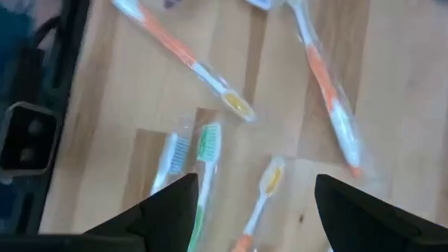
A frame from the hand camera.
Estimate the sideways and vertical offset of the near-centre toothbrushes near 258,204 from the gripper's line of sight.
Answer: Right by 1.0 centimeters, down by 6.3 centimeters
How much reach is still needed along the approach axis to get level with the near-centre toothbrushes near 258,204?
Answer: 7.7 centimeters
